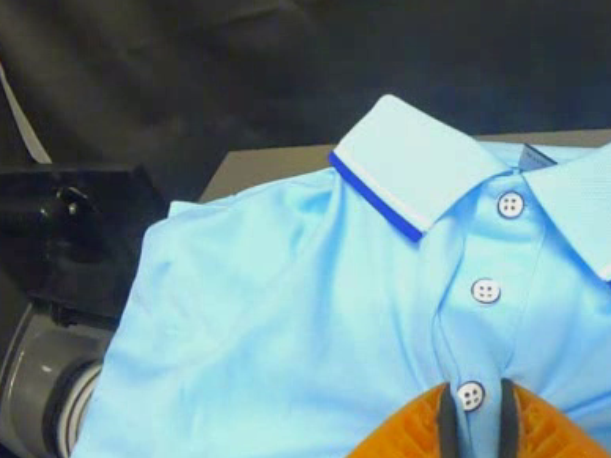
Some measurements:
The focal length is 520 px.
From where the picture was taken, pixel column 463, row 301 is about 0.167 m away.
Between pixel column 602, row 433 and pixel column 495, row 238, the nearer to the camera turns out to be pixel column 602, row 433.
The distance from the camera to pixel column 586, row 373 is 0.133 m.
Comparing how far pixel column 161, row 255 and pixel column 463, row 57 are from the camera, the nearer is pixel column 161, row 255.
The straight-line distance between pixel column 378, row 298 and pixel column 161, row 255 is 0.113 m.
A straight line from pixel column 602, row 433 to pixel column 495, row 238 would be 0.090 m long.
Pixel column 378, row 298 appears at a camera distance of 0.182 m.
